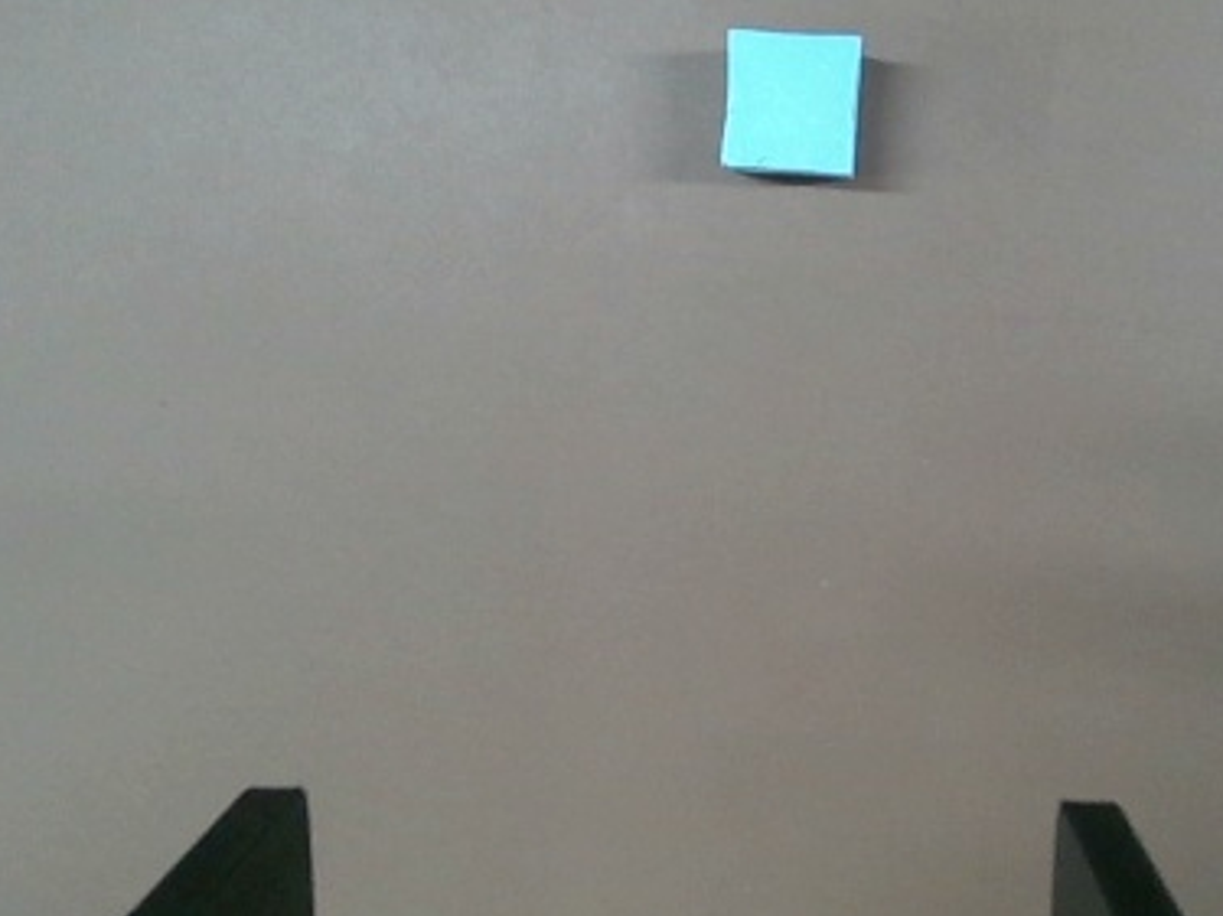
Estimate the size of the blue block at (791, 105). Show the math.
Actual size: about 6.0 cm
Opposite edges: (788, 175), (796, 35)
Apparent size = sqrt((796 - 788)^2 + (175 - 35)^2) = 140 px
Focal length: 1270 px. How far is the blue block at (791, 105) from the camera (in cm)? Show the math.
Distance = focal length * actual size / apparent size = 1270 * 6.0 / 140 = 54.4 cm
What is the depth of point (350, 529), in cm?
64.6
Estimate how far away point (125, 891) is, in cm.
67.9
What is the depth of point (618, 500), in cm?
63.4
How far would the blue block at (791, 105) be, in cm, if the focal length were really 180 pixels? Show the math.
Distance = focal length * actual size / apparent size = 180 * 6.0 / 140 = 7.7 cm
